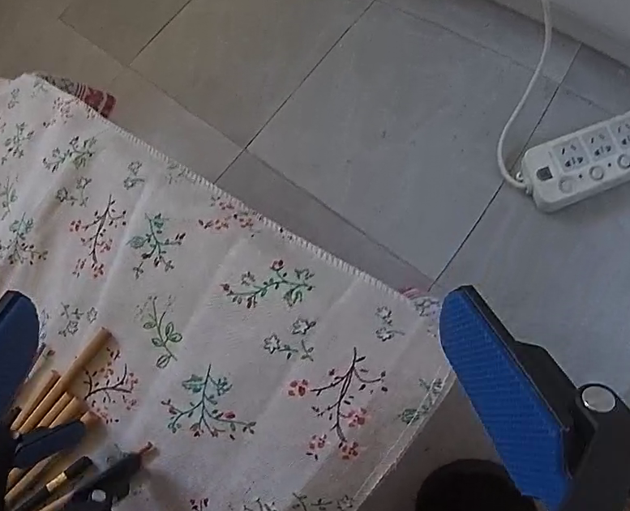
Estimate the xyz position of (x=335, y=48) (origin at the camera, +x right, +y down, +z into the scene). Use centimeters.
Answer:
(3.3, -28.3, 64.7)

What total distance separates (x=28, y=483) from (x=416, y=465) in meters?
0.360

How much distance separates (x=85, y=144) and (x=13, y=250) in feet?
0.337

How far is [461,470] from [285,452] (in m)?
0.264

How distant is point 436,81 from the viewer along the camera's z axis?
0.594 meters

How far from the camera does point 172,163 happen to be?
1.122 ft

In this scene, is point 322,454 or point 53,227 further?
point 53,227

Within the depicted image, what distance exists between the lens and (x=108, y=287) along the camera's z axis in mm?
311

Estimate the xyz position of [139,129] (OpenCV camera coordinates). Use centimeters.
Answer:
(-26.0, -18.4, 69.0)

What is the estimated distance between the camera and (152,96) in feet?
2.304

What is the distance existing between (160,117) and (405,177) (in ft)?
1.201

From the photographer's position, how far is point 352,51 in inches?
25.13

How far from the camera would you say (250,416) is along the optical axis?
266mm

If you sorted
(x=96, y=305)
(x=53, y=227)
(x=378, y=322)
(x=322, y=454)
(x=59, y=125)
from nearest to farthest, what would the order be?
(x=322, y=454) → (x=378, y=322) → (x=96, y=305) → (x=53, y=227) → (x=59, y=125)

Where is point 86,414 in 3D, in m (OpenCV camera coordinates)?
(-0.140, 0.108, 0.287)

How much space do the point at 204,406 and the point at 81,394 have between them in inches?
3.58

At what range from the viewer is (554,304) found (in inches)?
19.29

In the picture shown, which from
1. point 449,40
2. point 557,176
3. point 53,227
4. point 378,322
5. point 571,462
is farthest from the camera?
point 449,40

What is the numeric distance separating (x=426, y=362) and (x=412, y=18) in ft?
1.770

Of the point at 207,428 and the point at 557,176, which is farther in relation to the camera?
the point at 557,176

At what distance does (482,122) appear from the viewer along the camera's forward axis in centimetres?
56.5

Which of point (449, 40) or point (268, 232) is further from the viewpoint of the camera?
point (449, 40)

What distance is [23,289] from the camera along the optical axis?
1.068ft
